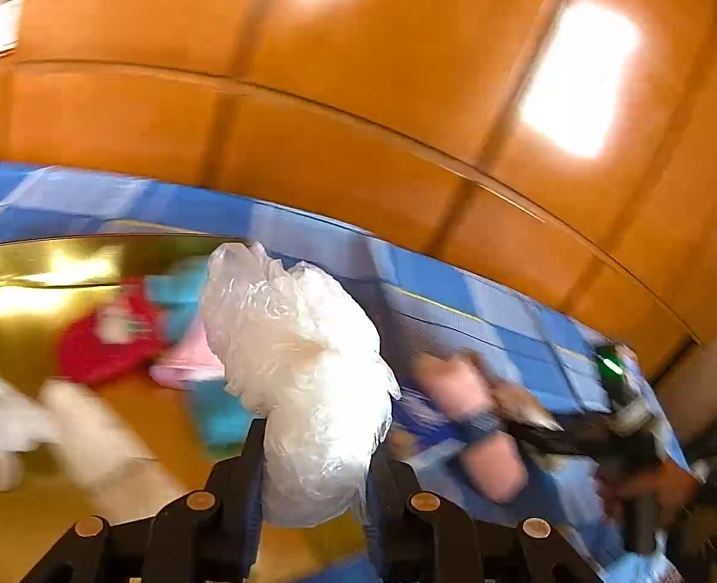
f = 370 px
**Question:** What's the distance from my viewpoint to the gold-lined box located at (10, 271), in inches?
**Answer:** 8.4

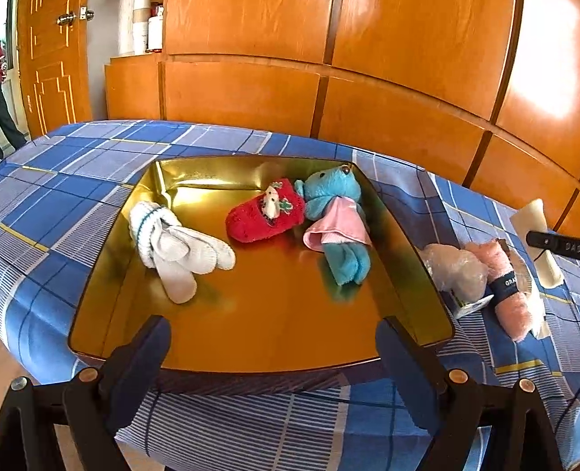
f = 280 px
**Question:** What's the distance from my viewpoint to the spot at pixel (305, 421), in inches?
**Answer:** 6.3

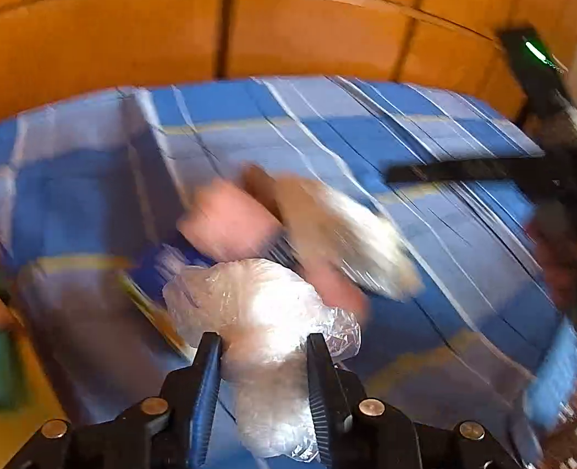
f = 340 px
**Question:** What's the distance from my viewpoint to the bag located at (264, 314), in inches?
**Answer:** 4.7

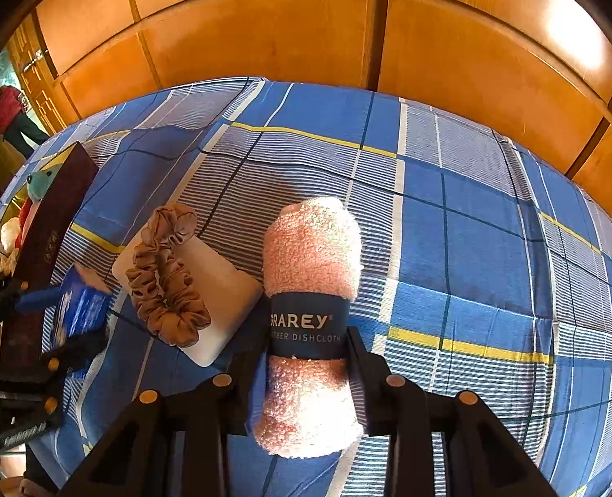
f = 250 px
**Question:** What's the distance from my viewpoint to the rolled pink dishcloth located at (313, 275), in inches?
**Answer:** 4.0

